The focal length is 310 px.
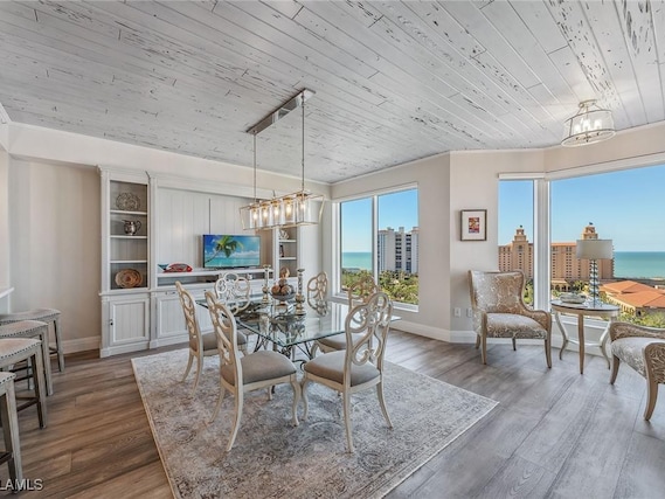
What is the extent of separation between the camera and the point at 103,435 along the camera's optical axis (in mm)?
2169

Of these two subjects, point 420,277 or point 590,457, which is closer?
point 590,457

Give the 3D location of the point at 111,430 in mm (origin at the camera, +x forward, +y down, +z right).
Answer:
(2223, 1281, -1562)

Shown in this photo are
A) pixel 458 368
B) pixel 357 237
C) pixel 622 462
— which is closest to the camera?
pixel 622 462

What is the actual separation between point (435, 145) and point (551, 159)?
1.54 m

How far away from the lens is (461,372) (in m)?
3.20

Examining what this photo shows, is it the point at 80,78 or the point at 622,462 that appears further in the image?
the point at 80,78

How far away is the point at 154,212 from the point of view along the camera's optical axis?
4.04m

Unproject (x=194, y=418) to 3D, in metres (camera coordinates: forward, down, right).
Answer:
(2.33, 1.26, -1.03)

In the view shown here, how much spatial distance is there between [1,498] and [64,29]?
2.60m

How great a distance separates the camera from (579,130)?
280 cm

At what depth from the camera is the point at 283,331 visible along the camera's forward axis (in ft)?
8.00

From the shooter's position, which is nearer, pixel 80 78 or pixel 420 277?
pixel 80 78

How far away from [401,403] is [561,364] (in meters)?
2.10

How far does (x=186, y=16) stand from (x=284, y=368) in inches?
88.7

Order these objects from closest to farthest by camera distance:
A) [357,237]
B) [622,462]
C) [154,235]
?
[622,462]
[154,235]
[357,237]

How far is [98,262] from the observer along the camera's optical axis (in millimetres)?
3981

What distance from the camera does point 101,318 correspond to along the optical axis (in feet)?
12.7

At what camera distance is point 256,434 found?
7.03 ft

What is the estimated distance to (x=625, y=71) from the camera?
2.32 metres

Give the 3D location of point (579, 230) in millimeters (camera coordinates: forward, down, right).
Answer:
(3858, -236, 3095)

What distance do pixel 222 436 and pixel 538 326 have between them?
323cm

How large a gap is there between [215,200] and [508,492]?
4.74 meters
